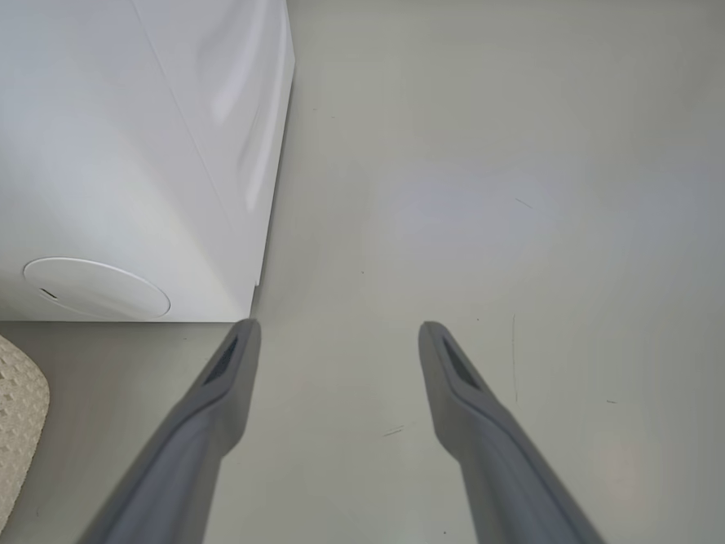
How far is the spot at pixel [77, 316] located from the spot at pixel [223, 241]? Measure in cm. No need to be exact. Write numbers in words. sixteen centimetres
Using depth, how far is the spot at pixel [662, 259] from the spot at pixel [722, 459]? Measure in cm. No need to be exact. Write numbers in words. seventeen centimetres
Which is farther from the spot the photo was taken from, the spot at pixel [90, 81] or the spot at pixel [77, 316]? the spot at pixel [77, 316]
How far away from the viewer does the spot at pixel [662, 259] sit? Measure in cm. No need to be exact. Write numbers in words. thirty-seven centimetres
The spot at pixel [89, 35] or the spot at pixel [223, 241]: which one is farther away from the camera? the spot at pixel [223, 241]
